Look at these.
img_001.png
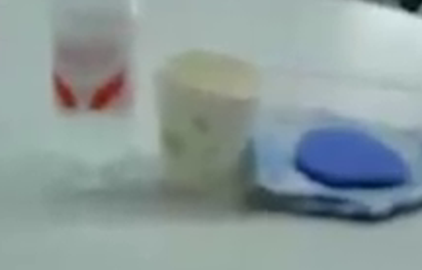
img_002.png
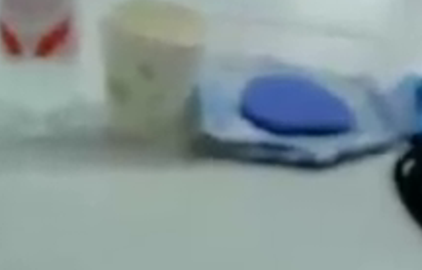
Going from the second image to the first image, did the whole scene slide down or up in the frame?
down
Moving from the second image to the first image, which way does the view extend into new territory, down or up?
up
